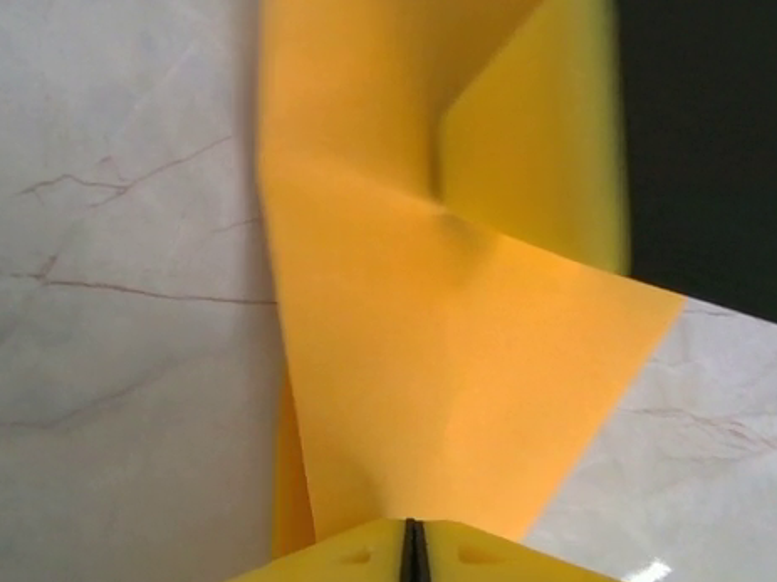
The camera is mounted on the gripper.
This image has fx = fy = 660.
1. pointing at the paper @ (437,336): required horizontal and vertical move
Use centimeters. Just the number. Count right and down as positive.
[0.4, -2.0]
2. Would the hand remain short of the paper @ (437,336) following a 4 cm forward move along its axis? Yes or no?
no
